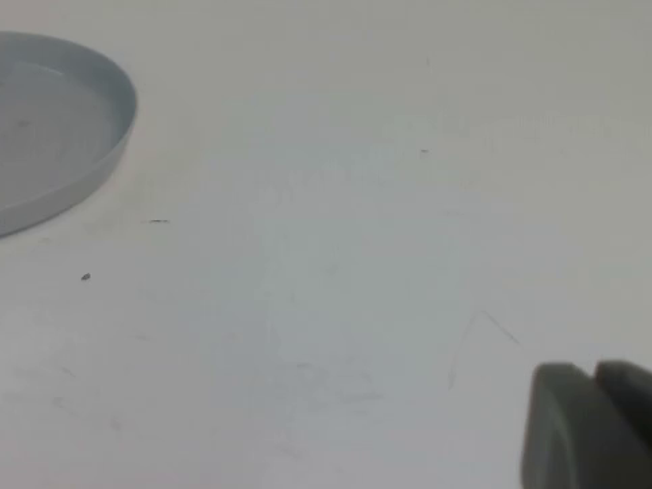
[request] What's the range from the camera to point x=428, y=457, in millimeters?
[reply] That's 294 millimeters.
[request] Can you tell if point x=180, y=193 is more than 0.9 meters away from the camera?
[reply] Nope
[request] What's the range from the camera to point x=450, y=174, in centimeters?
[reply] It's 43.4 centimeters away.
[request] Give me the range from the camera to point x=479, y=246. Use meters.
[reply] 0.390 meters.
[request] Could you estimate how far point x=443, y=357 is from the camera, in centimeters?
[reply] Looks like 33.2 centimeters.
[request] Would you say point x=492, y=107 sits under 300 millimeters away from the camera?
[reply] Nope
